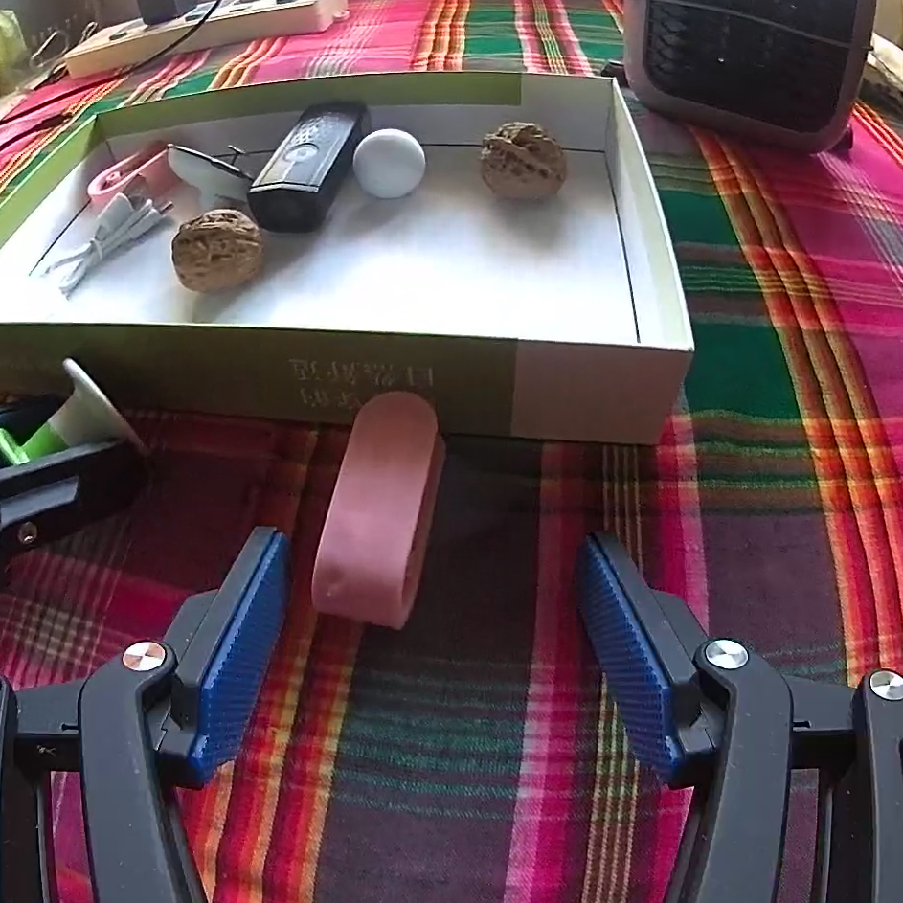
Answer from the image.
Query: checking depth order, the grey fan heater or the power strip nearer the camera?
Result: Between the grey fan heater and the power strip, the one more in the foreground is the grey fan heater.
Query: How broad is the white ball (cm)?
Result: To fit around the white ball, the fingers should spread 2.6 centimetres.
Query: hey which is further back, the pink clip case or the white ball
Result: Between the white ball and the pink clip case, the one that lies farther from the camera is the white ball.
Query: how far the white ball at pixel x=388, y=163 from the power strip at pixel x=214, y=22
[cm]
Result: Between the white ball and the power strip, the distance is 30.6 centimetres.
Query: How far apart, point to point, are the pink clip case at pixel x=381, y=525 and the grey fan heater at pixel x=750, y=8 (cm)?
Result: From the pink clip case to the grey fan heater it is 24.7 centimetres.
